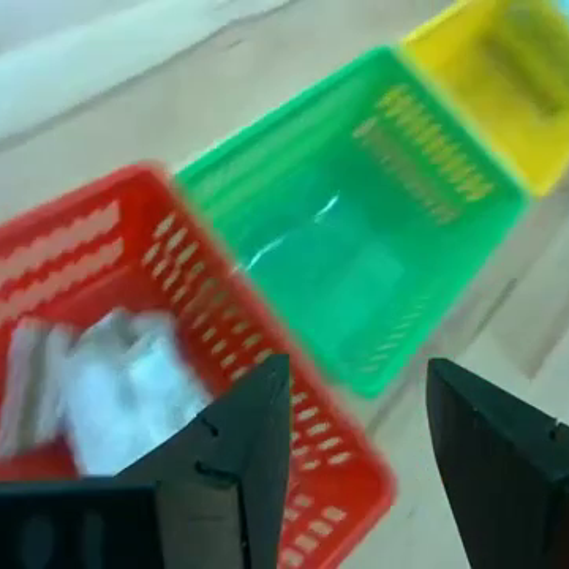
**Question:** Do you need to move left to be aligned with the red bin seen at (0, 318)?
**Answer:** yes

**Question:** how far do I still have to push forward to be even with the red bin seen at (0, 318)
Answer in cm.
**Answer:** 7.9

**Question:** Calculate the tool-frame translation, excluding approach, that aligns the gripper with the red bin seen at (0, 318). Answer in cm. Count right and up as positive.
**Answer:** -13.1, -2.1

